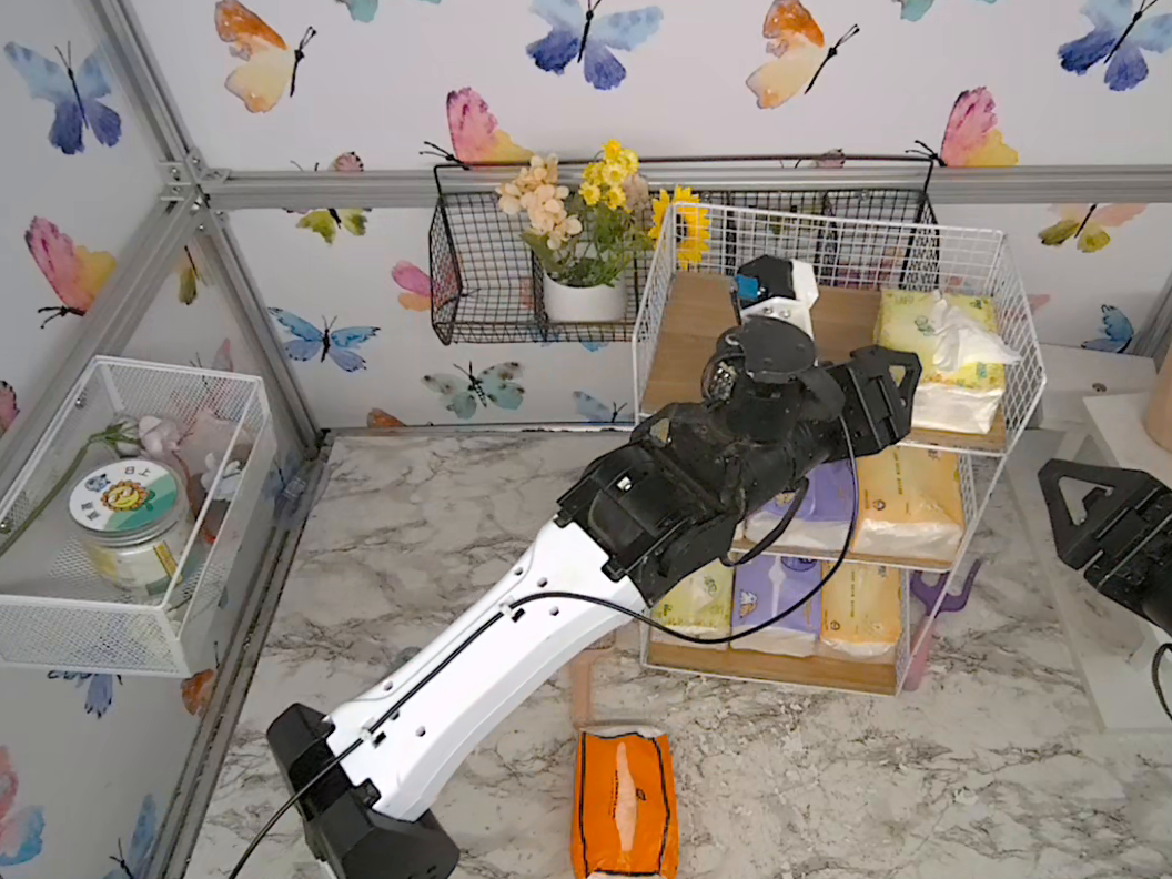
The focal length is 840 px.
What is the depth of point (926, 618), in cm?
102.2
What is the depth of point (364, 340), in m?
1.143
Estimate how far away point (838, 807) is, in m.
0.888
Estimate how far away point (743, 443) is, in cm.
48.3
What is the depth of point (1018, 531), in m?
1.125
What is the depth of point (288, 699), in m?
0.973
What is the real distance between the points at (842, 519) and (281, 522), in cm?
82.9
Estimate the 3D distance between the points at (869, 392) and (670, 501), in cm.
17.6
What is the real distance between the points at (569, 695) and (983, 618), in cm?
51.7
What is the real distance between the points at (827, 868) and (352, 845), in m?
0.575
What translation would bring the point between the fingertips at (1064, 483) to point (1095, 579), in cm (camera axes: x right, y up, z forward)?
-2.6, -5.7, -9.0
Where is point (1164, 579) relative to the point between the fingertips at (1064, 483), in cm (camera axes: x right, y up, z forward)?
1.0, -5.7, -9.5
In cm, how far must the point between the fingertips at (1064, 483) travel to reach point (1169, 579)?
11.3
